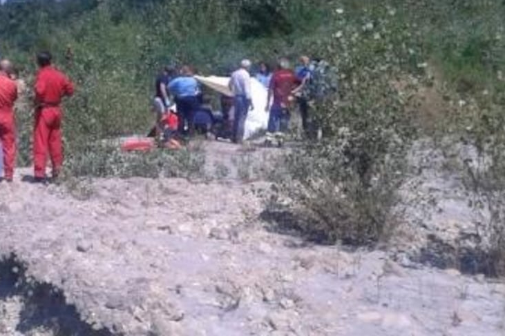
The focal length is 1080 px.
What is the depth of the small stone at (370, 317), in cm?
743.0
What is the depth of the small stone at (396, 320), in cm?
732.0
